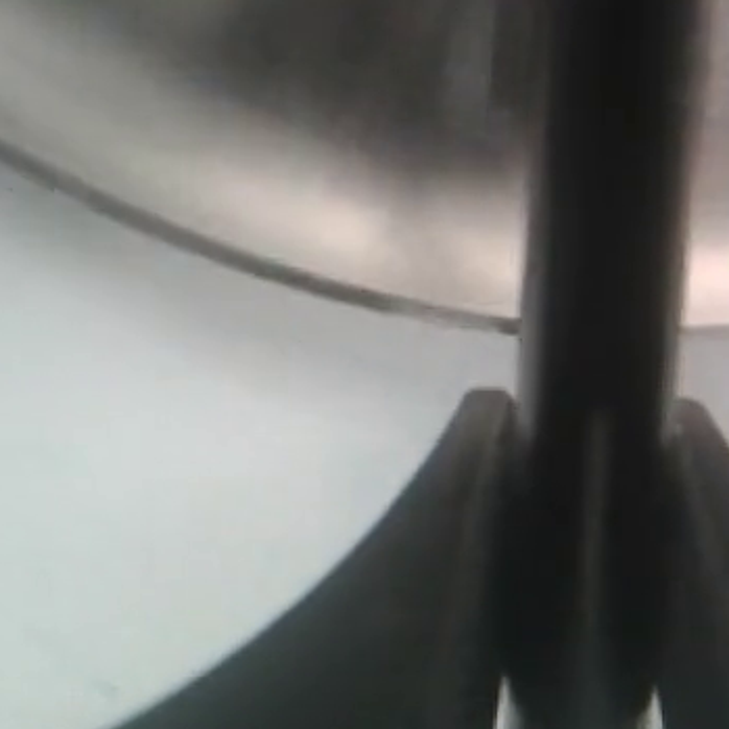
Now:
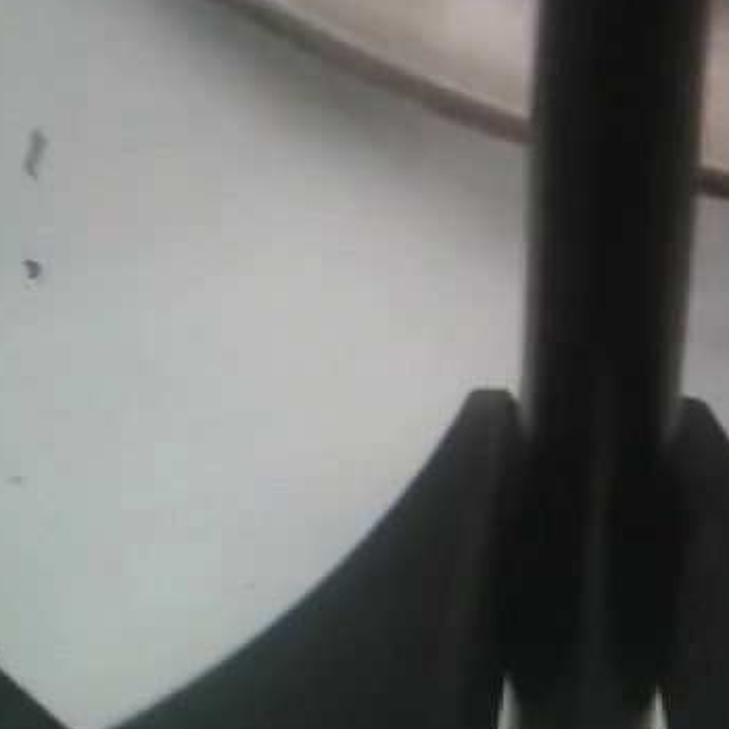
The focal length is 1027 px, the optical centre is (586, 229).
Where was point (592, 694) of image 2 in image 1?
moved
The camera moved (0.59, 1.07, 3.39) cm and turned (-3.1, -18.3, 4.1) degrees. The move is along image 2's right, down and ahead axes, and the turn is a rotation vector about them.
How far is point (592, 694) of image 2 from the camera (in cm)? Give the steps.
Same point in image 1: it moved, so can't triangulate
Estimated depth ≈ 10.3 cm
